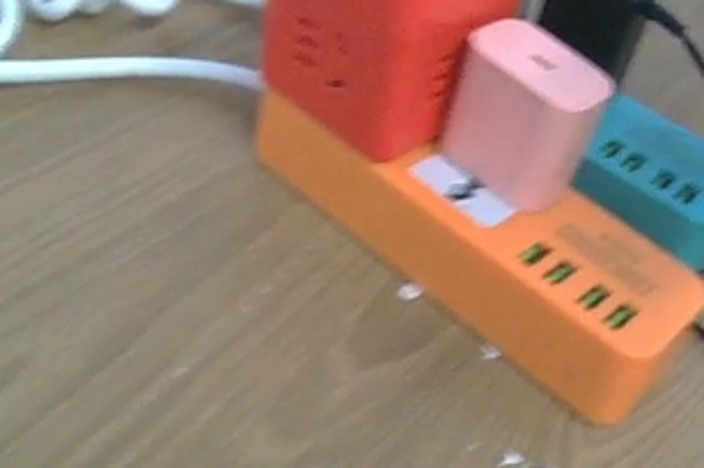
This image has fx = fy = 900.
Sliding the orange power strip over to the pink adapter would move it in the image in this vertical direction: up.
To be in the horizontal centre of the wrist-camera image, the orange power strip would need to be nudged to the left.
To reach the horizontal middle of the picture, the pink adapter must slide left.
